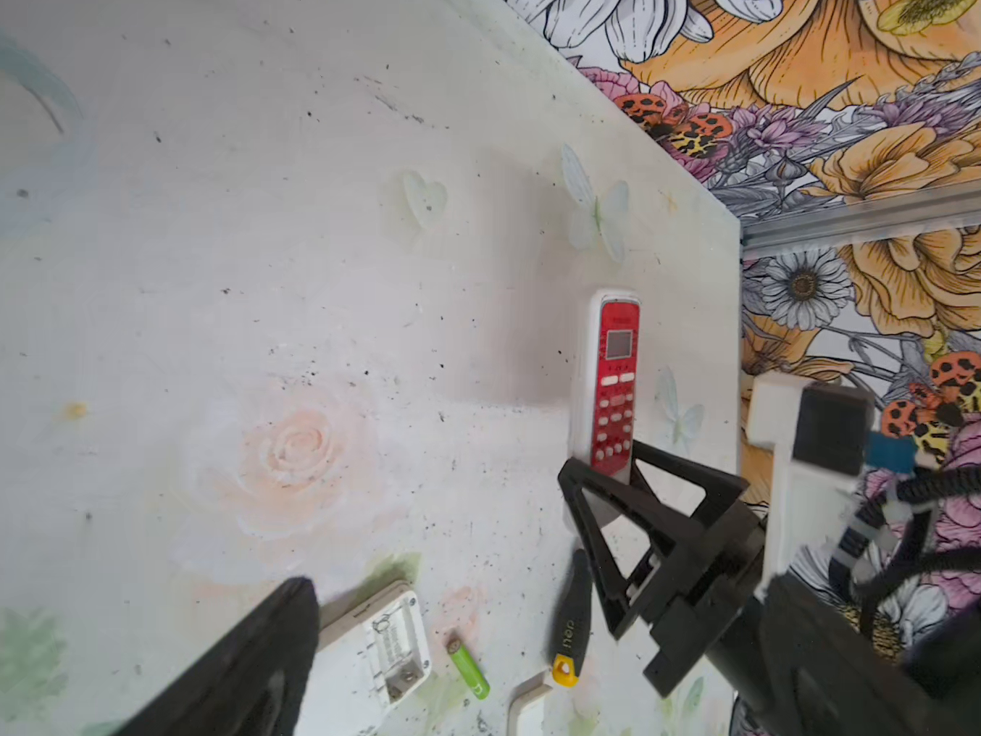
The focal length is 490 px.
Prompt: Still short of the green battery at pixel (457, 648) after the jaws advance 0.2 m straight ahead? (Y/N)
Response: N.

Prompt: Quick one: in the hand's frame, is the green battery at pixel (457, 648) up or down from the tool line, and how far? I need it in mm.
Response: Down by 216 mm.

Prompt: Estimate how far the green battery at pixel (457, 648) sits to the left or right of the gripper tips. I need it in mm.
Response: Left by 52 mm.

